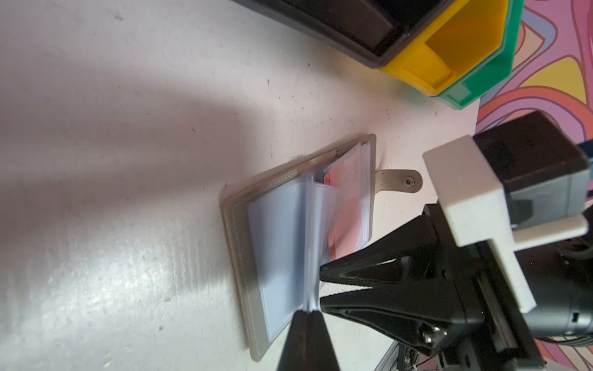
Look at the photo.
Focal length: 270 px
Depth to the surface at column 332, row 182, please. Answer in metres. about 0.193 m
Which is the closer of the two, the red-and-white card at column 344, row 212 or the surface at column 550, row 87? the red-and-white card at column 344, row 212
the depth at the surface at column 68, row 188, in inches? about 3.7 in
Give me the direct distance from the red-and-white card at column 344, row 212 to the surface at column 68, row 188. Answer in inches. about 6.6 in
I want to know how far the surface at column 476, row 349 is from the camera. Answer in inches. about 5.8 in
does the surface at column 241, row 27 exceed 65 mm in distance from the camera yes
